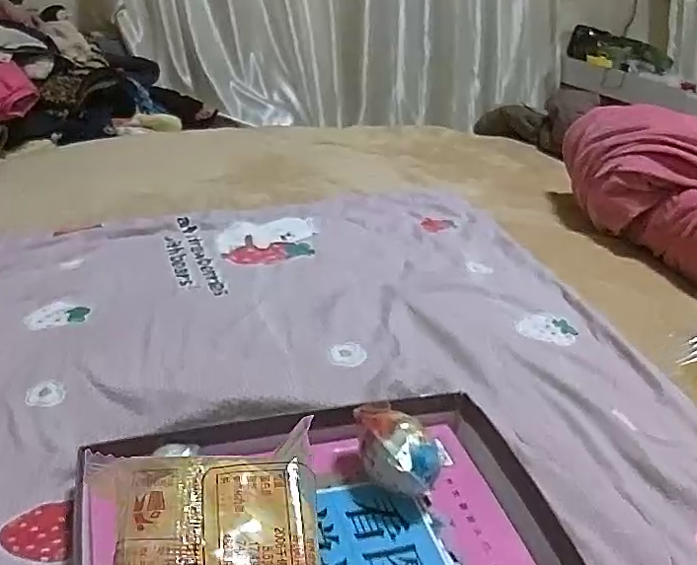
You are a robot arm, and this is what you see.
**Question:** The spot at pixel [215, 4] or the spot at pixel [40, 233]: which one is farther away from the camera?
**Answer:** The spot at pixel [215, 4]

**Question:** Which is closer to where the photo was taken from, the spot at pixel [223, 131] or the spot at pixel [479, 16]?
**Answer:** The spot at pixel [223, 131]

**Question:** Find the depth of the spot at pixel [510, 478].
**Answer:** About 41.7 cm

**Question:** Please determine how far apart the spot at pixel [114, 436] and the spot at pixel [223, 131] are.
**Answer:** About 121.5 cm

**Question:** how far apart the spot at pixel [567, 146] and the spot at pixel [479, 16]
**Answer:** About 202.6 cm

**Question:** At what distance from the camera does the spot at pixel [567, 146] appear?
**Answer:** About 106.8 cm

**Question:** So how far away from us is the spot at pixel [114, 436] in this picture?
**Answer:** About 43.4 cm

